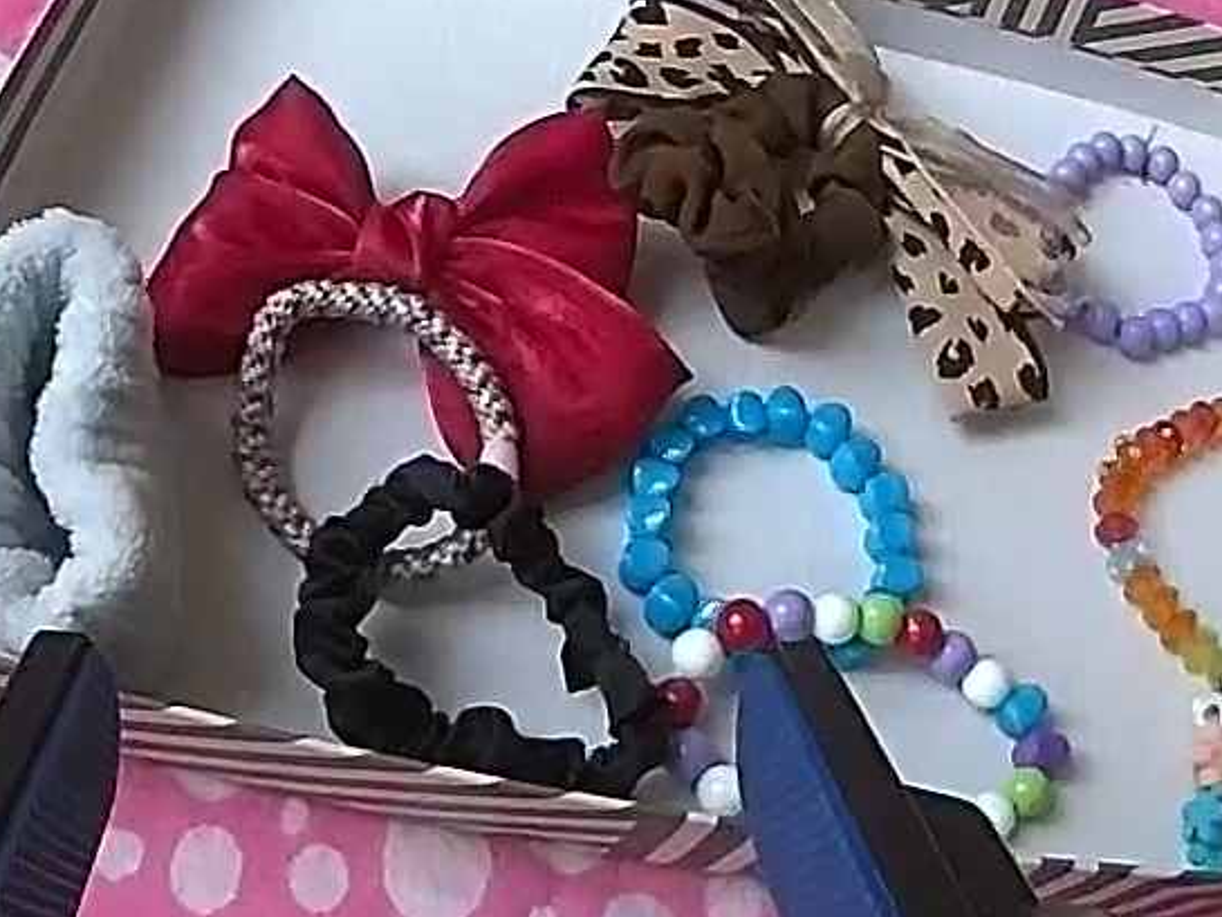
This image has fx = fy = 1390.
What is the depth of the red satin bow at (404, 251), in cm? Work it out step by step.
Physical size: about 9.9 cm
Edges: (208, 187), (658, 335)
Size in pixels = sqrt((658 - 208)^2 + (335 - 187)^2) = 474 px
Depth = focal length * physical size / size in pixels = 1390 * 9.9 / 474 = 29.0 cm
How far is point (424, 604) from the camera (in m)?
0.254
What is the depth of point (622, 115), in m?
0.323
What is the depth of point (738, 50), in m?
0.331
